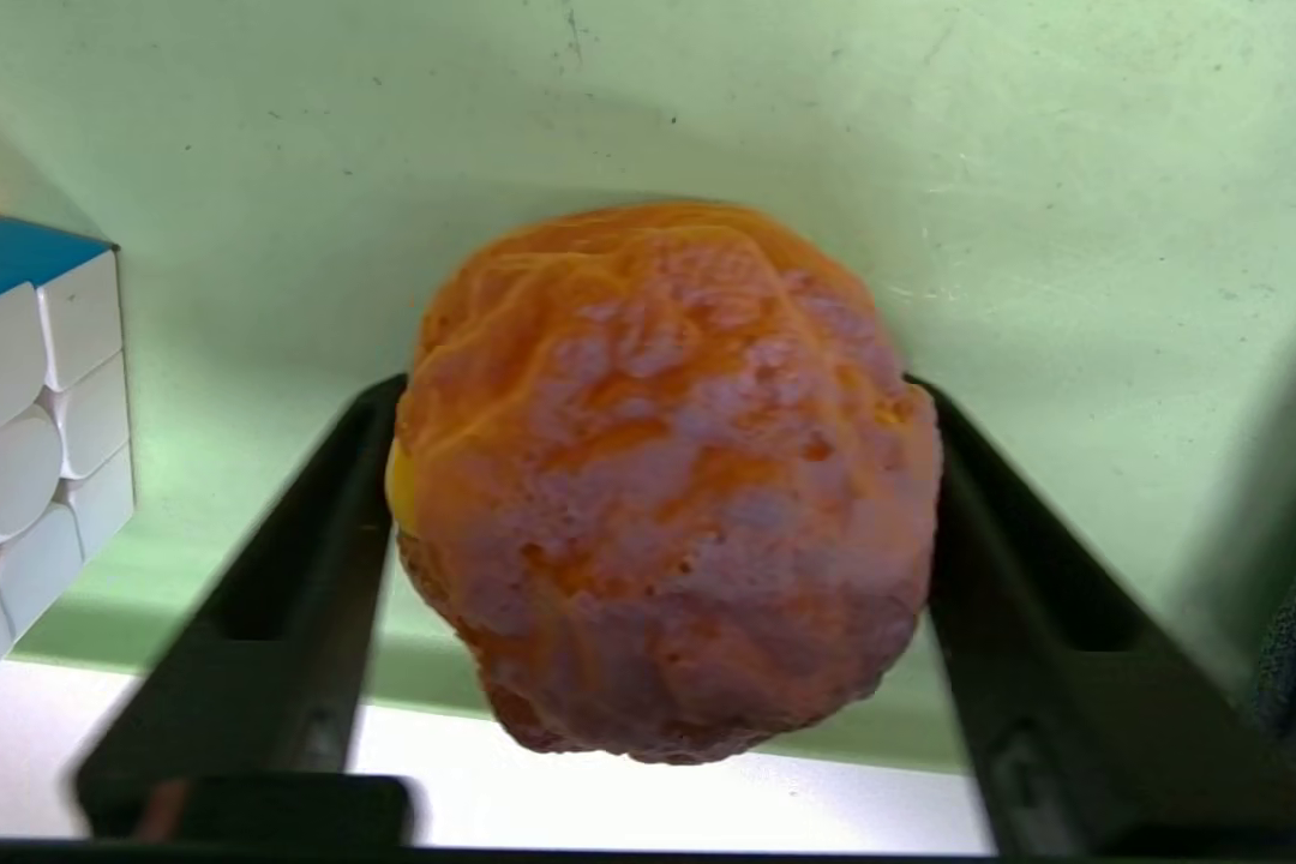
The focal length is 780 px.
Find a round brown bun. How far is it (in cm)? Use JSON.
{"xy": [665, 480], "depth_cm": 7.2}
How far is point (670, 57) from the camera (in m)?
0.100
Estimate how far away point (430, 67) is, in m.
0.103
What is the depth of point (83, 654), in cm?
16.2
